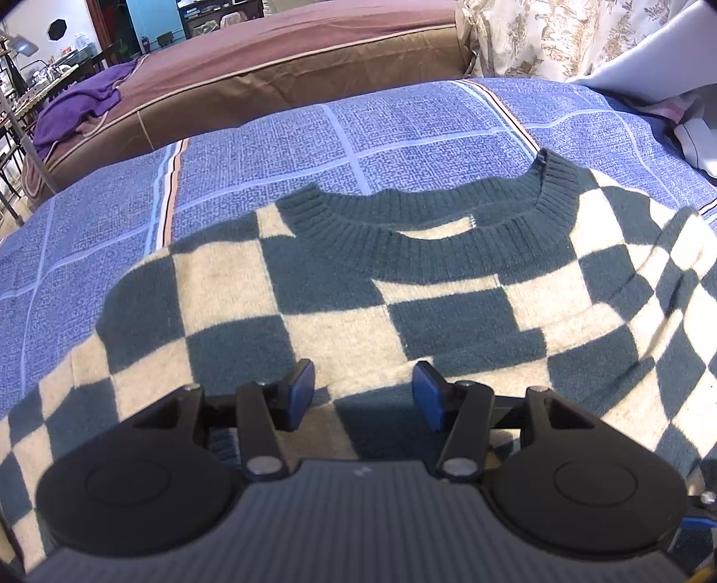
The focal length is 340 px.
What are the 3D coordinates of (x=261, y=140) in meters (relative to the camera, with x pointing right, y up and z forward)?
(-0.089, 0.131, 0.265)

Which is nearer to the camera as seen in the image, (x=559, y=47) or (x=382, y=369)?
(x=382, y=369)

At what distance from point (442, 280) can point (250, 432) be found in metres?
0.133

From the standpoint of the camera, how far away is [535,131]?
0.842 feet

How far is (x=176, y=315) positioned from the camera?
159 mm

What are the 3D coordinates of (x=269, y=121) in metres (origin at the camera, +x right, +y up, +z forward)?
(-0.088, 0.161, 0.284)

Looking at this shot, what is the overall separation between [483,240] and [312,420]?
0.137 meters

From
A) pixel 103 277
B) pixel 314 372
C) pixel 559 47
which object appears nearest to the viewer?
pixel 314 372

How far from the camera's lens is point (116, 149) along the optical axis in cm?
49.4

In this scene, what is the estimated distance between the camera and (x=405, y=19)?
624 millimetres

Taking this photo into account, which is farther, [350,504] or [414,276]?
[414,276]

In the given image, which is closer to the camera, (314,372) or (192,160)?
(314,372)

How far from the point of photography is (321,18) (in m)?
0.633

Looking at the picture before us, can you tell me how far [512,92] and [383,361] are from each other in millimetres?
321

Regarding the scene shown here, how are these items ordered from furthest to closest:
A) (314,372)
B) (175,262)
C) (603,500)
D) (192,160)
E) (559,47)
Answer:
(559,47), (192,160), (175,262), (314,372), (603,500)

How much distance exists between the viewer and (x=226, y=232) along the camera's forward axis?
18.8 cm

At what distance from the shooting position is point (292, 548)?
0.037 meters

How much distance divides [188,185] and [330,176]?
4.74 inches

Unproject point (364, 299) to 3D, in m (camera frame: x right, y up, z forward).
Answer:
(0.002, -0.006, 0.174)

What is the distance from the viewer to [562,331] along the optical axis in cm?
15.6

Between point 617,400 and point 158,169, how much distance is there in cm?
38.4

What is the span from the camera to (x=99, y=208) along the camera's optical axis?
0.233m

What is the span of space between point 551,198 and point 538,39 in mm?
632
